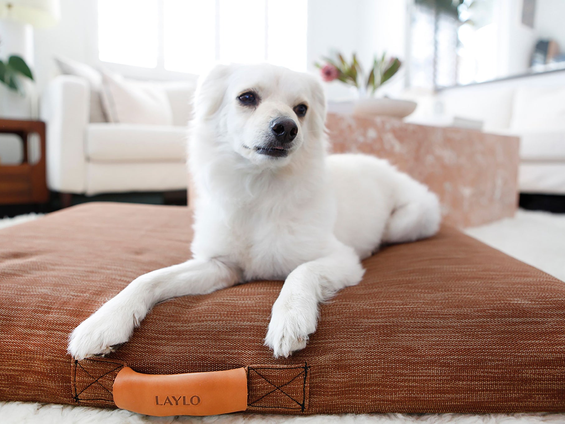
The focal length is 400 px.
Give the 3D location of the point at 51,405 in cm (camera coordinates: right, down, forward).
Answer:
(-58, 48, 98)

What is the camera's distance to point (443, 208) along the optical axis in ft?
10.1

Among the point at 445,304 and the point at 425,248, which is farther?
the point at 425,248

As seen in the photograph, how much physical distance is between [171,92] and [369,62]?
202 inches

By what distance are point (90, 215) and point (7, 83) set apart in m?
2.61

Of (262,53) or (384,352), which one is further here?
(262,53)

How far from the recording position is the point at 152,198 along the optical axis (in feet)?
14.6

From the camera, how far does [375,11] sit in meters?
8.46

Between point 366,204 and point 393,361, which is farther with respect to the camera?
point 366,204

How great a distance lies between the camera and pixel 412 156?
2826mm

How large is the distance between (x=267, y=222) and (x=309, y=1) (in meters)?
8.25

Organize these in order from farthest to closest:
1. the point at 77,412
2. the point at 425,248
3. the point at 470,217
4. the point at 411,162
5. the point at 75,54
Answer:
the point at 75,54 → the point at 470,217 → the point at 411,162 → the point at 425,248 → the point at 77,412

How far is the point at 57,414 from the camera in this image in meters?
0.95

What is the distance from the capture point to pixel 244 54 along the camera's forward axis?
25.8 feet

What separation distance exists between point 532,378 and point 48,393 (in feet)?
3.88

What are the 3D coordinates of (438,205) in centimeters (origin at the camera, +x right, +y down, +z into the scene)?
(82, -4, 215)

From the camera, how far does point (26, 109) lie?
160 inches

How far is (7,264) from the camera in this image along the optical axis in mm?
1347

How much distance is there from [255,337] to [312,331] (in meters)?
0.14

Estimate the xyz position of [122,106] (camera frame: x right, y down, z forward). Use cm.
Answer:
(-170, -112, 420)

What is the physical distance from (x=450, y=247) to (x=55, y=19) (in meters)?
4.66

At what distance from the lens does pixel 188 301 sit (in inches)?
47.0

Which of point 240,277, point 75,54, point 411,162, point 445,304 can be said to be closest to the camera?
point 445,304
